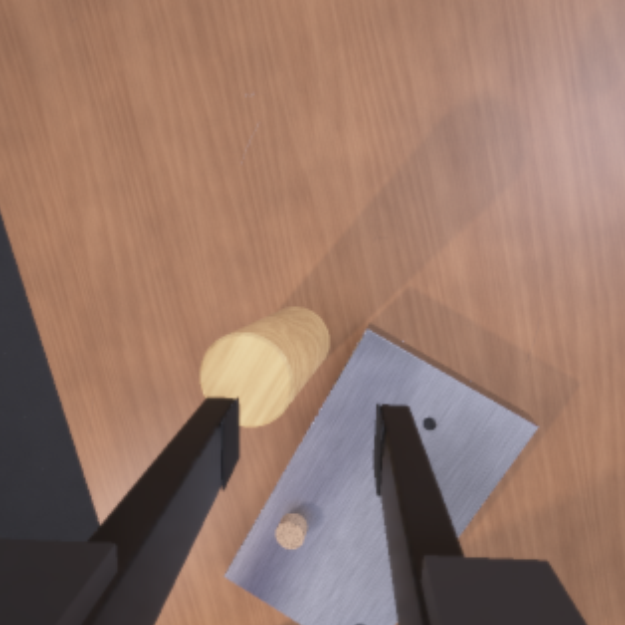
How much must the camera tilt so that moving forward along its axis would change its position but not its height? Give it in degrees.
74

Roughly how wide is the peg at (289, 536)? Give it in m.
0.017

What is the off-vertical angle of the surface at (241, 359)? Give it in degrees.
90

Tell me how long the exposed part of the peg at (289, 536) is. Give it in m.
0.009

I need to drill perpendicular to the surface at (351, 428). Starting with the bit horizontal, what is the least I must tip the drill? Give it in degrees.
90

